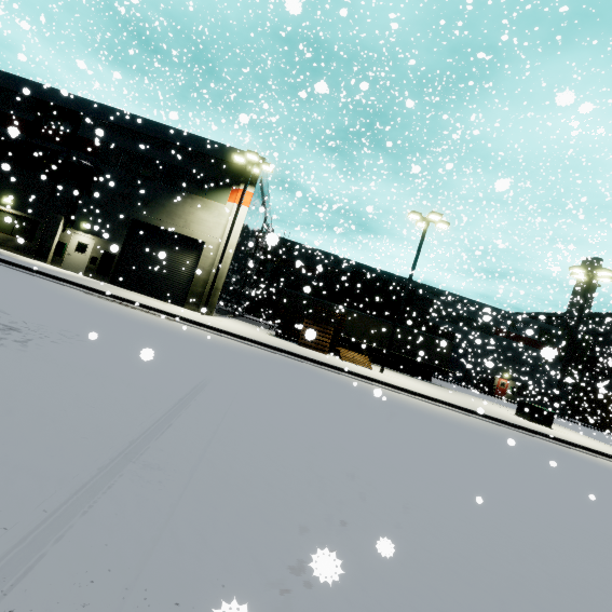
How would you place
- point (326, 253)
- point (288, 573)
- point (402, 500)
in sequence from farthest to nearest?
point (326, 253)
point (402, 500)
point (288, 573)

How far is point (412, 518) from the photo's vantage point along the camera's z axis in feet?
13.6

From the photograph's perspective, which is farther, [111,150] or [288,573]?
[111,150]

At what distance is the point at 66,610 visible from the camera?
1774 mm

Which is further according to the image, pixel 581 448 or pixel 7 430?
pixel 581 448

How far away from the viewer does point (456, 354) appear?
46.4 m

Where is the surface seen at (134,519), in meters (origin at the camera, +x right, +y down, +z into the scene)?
(-1.29, 1.60, 2.56)

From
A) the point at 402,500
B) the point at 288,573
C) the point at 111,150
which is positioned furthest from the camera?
the point at 111,150

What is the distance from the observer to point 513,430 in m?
16.4

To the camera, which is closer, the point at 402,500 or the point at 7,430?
the point at 7,430

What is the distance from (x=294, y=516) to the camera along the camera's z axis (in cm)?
335

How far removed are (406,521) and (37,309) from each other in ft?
31.2

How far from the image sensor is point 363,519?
147 inches

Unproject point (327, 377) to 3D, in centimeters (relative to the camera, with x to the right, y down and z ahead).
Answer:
(81, 278, 1365)

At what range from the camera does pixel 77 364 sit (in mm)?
5514

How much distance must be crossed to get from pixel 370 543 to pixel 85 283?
698 inches

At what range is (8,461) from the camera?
271 centimetres

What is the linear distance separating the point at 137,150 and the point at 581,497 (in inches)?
1039

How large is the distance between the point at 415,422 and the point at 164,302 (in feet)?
51.9

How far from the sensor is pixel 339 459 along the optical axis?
5.27 m

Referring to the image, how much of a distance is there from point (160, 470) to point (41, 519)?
114 cm

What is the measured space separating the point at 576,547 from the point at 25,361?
8.26m

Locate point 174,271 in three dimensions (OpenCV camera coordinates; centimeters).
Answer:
(-871, -230, 2231)
